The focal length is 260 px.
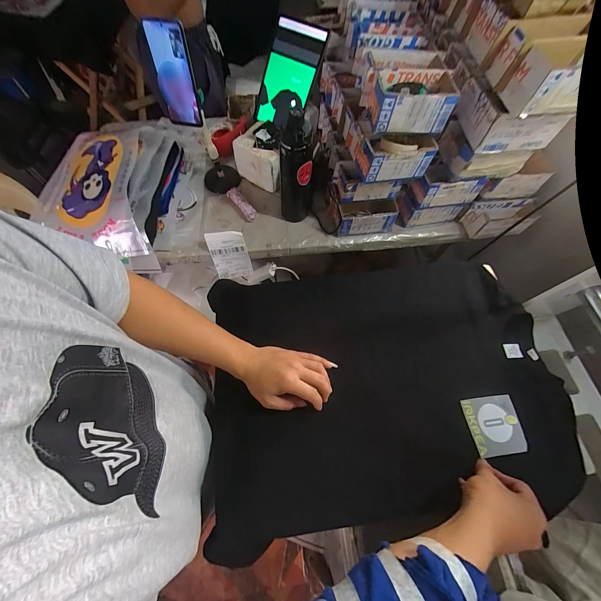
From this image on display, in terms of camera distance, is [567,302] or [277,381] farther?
[567,302]

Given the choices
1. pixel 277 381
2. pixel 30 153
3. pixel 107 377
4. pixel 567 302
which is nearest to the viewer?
pixel 107 377

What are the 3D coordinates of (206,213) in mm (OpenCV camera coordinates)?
(-279, -259, 775)

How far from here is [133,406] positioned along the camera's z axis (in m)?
0.264

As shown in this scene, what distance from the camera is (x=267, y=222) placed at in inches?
29.79

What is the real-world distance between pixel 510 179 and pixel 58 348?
913 millimetres

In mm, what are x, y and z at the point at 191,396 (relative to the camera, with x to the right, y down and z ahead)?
(-167, 148, 399)

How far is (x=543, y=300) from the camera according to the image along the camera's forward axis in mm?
638

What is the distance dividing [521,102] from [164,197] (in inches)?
31.82

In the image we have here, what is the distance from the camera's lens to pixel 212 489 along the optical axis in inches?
16.16

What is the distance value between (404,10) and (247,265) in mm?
761

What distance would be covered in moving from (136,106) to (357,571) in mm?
2673

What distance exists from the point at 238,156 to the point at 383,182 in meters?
0.439

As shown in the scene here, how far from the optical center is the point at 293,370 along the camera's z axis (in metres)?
0.399

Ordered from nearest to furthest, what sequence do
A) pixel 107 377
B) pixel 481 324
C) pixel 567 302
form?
pixel 107 377 < pixel 481 324 < pixel 567 302

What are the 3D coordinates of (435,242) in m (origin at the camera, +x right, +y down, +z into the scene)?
(0.400, -0.173, 0.772)

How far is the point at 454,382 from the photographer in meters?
0.450

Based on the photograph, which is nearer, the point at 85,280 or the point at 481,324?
the point at 85,280

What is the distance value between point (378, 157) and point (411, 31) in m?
0.362

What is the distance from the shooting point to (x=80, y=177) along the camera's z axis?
2.284 ft

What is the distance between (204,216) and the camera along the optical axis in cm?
77.3

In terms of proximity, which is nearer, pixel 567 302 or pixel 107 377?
pixel 107 377

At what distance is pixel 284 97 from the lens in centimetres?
77.2
